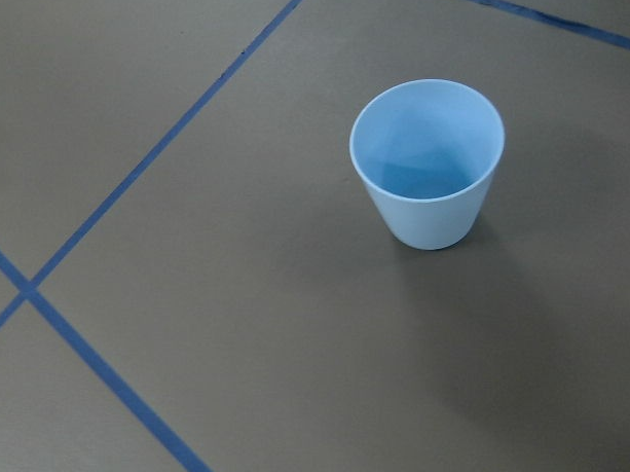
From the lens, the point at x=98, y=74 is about 0.46 m away.
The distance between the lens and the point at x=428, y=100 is 0.26 m.
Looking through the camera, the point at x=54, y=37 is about 0.50 m away.
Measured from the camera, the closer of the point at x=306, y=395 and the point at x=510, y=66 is the point at x=306, y=395.
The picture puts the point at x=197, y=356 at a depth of 0.31 m.
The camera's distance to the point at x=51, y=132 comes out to 0.44 m.
